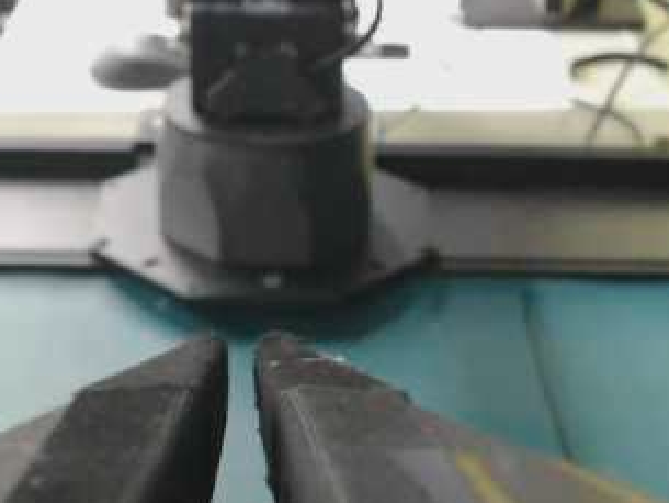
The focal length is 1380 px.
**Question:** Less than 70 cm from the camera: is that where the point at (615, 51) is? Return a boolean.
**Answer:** False

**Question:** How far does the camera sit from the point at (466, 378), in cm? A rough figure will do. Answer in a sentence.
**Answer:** The point at (466, 378) appears at a camera distance of 71 cm.

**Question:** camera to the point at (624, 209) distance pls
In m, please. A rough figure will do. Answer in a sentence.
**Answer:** The z-distance from the camera to the point at (624, 209) is 0.92 m.

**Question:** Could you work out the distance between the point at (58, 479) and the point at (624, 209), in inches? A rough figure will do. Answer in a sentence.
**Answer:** distance from the point at (58, 479) to the point at (624, 209) is roughly 34 in

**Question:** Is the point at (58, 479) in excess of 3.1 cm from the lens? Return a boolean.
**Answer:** True

